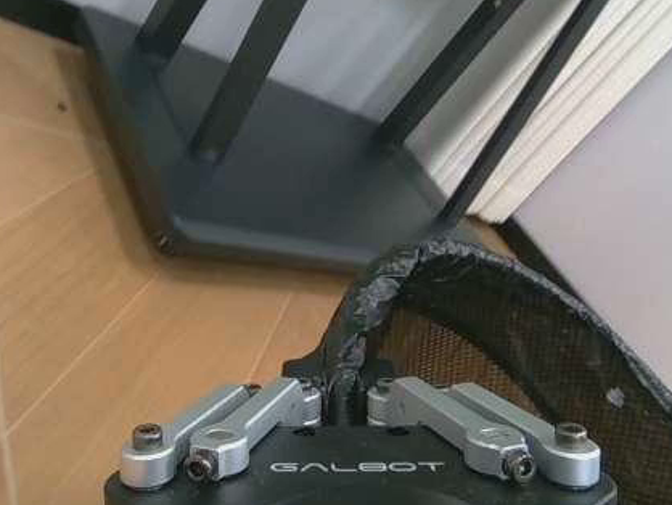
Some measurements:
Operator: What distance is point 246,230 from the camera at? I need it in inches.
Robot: 27.0 inches
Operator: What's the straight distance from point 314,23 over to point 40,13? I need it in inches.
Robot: 17.4 inches
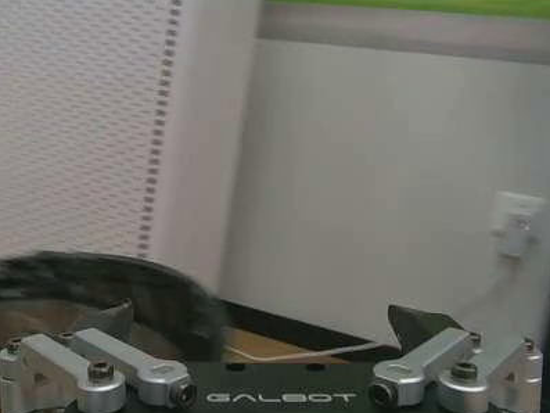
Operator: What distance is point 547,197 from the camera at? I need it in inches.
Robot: 43.5 inches
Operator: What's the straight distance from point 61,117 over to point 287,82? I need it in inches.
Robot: 22.8 inches
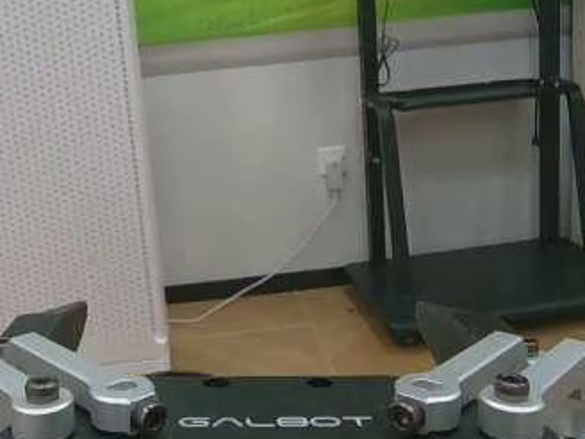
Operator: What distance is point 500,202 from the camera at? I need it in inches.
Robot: 88.2 inches
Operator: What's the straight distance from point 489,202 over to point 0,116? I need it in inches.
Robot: 58.0 inches
